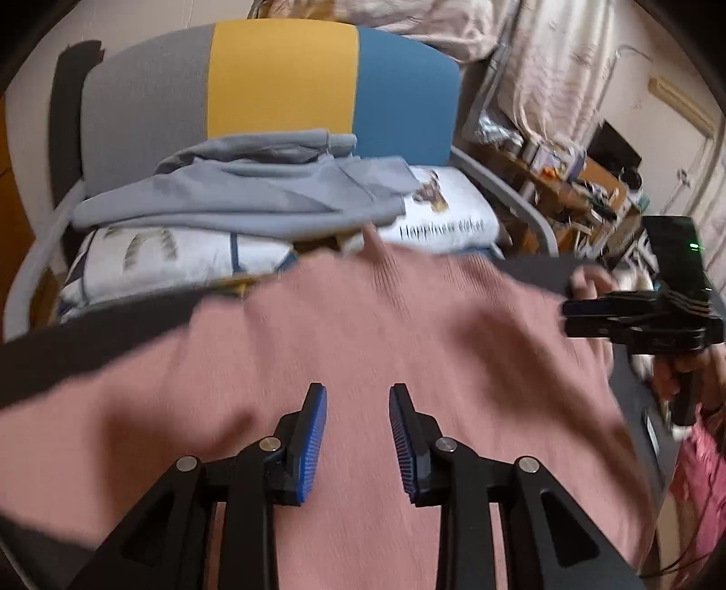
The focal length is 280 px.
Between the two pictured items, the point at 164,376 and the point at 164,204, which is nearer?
the point at 164,376

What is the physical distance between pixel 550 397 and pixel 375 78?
0.82m

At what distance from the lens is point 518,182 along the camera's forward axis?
1.09 meters

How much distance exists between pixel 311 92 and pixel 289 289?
23.86 inches

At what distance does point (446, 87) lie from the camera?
63.7 cm

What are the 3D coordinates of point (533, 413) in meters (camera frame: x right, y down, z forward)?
(0.172, 0.095, 0.223)

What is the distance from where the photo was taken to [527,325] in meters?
0.30

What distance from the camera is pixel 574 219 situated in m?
1.05

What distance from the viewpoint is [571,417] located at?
22.5cm

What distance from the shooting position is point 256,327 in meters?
0.22

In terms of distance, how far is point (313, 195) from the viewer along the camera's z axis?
510 mm

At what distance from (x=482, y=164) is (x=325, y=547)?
60.28 inches

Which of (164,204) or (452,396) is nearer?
(452,396)

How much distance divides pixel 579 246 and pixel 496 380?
4.494 ft

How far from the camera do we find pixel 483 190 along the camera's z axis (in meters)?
0.76

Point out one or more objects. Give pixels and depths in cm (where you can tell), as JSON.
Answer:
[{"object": "pink sweater", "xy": [363, 327], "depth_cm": 24.2}, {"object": "dark counter", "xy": [91, 327]}, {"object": "grey garment", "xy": [254, 191], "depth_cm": 47.6}, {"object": "white cushion", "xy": [448, 213], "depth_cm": 64.6}, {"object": "chair", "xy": [282, 76]}]

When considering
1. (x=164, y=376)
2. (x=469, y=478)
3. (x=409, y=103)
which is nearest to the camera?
(x=469, y=478)

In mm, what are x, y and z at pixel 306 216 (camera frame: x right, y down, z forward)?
(-98, -190, 500)
